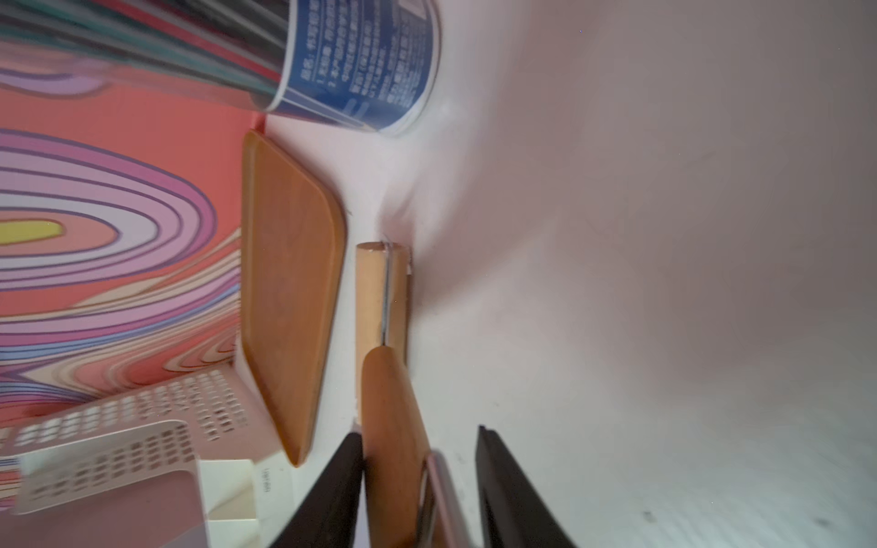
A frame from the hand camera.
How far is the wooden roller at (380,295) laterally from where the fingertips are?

2.7 centimetres to the left.

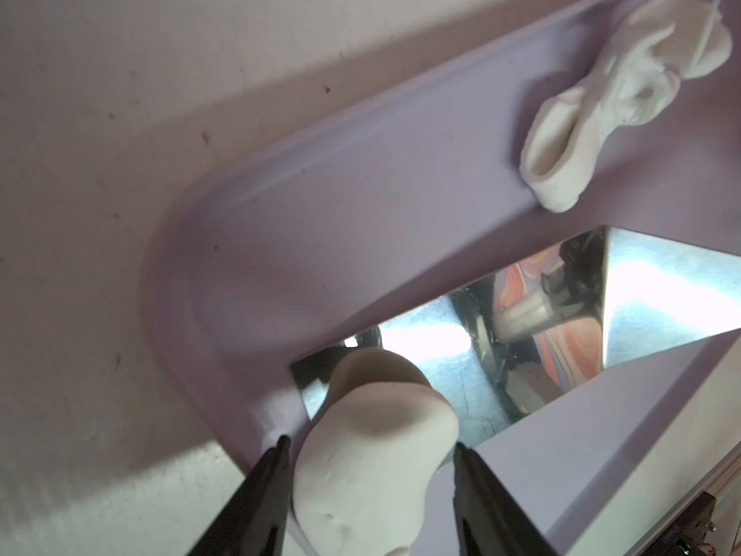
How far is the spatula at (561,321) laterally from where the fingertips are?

7.9 centimetres to the right.

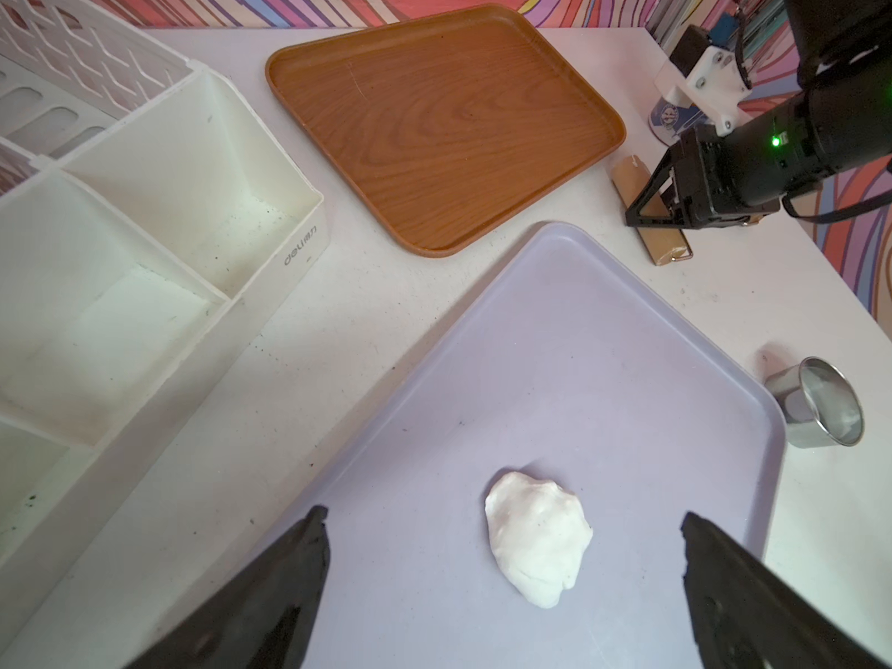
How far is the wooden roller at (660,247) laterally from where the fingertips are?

15.4 centimetres to the right.

